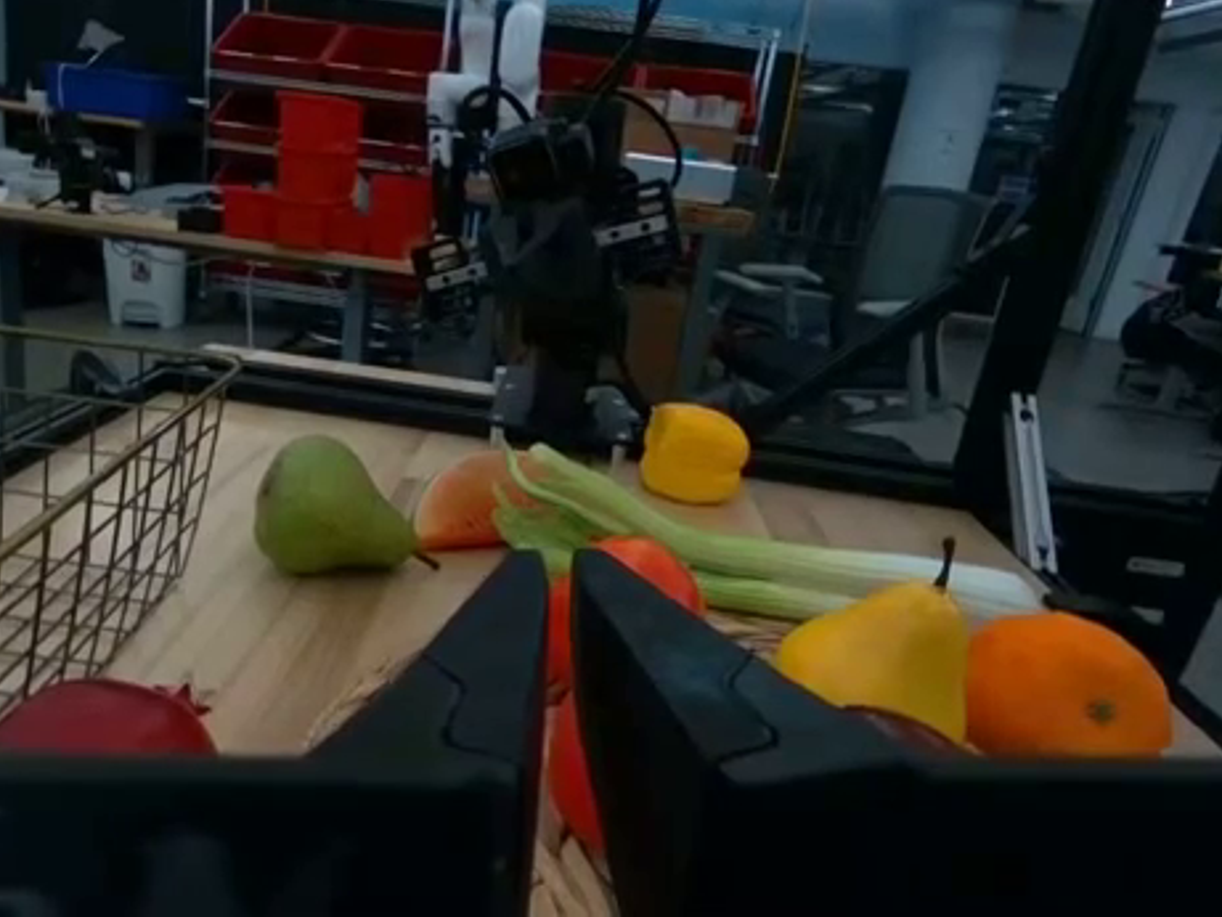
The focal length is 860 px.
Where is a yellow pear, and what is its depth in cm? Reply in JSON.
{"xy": [876, 655], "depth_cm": 33.1}
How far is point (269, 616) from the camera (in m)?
0.452
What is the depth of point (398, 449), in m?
0.714
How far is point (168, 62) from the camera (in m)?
4.229
